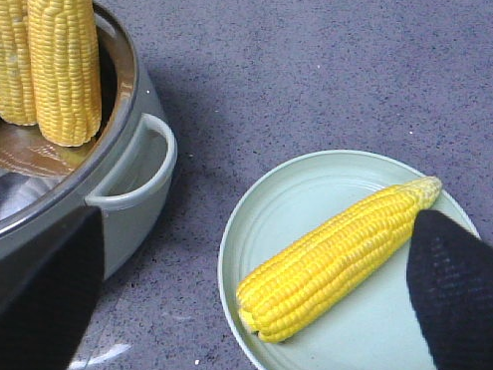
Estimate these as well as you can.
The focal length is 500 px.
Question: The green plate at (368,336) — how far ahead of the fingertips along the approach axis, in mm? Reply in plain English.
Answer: The fingertips would draw level with the green plate at (368,336) after a forward move of 172 millimeters.

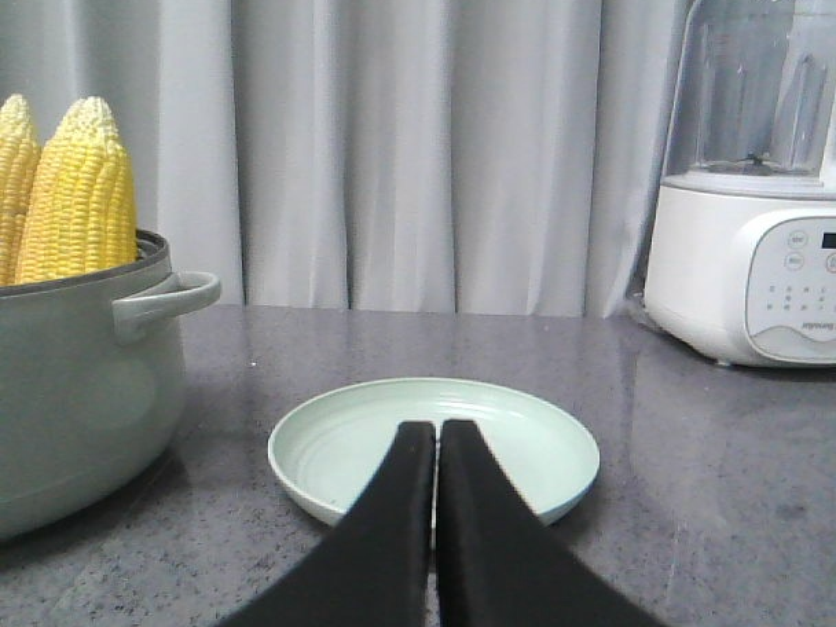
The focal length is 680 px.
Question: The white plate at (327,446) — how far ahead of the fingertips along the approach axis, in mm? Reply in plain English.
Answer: The fingertips would draw level with the white plate at (327,446) after a forward move of 275 millimeters.

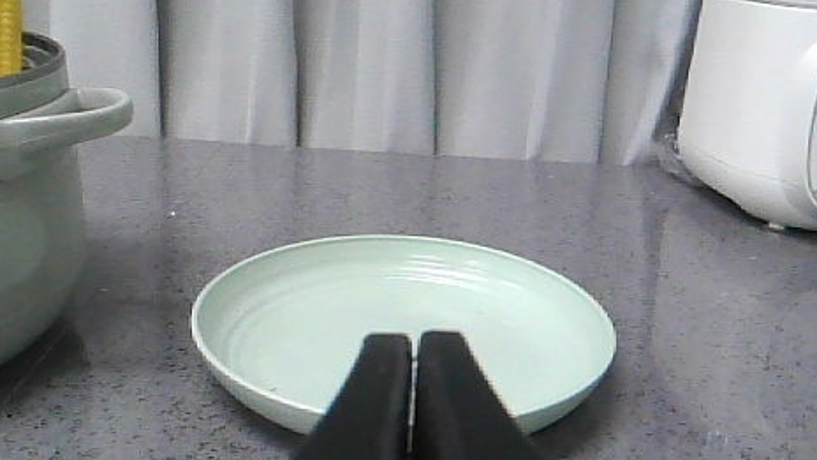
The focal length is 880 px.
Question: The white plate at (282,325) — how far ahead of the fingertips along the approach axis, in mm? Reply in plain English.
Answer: The fingertips would draw level with the white plate at (282,325) after a forward move of 279 millimeters.

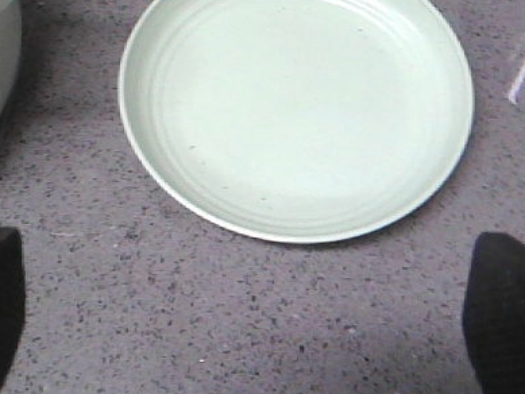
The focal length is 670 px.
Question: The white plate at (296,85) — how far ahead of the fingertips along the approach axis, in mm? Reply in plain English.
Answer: The fingertips would draw level with the white plate at (296,85) after a forward move of 274 millimeters.

